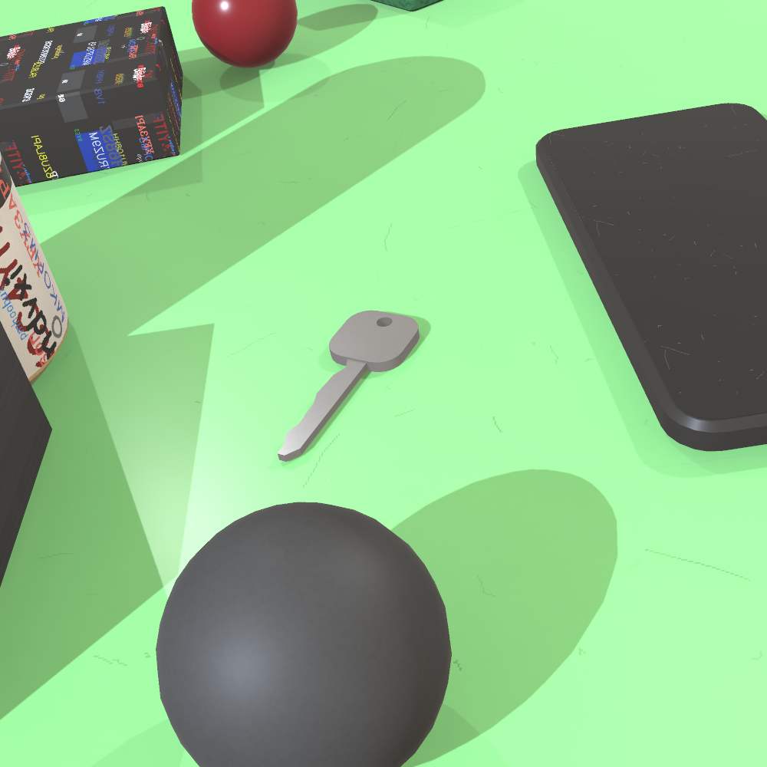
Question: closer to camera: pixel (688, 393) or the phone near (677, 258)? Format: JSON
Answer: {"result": "pixel (688, 393)"}

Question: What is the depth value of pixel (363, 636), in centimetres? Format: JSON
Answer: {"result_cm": 11.9}

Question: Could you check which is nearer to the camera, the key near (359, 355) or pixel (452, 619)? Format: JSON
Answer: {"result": "pixel (452, 619)"}

